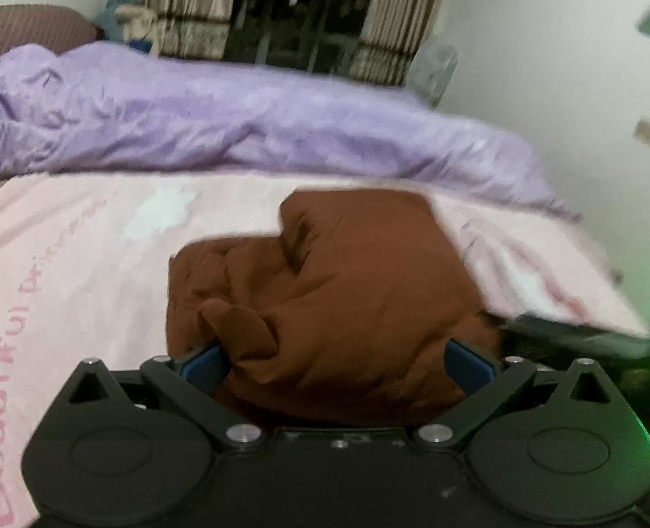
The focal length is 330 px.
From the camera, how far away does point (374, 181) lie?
2.053 feet

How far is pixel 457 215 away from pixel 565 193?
119.4 centimetres

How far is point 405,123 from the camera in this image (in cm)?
78.1

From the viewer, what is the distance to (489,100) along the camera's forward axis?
176.6 centimetres

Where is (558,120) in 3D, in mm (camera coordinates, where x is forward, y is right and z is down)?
(1268, 1206, -751)

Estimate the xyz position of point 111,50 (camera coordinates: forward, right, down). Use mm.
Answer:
(1055, -1035, -1001)

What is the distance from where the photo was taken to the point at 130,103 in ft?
1.903

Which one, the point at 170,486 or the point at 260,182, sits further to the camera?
the point at 260,182

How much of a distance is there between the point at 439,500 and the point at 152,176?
1.858 ft

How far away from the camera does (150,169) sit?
0.485 metres

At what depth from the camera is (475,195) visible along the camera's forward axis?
67.1cm

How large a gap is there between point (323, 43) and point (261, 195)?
3.175m

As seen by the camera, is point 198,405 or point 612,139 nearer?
point 198,405

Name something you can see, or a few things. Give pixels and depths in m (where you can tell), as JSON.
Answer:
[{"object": "purple quilt", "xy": [246, 124], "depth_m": 0.567}, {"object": "brown garment", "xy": [333, 290]}]

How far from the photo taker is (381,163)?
0.641 meters

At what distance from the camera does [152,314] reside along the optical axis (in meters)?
0.280

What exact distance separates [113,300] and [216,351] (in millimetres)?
229

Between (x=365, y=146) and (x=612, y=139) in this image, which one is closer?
(x=365, y=146)
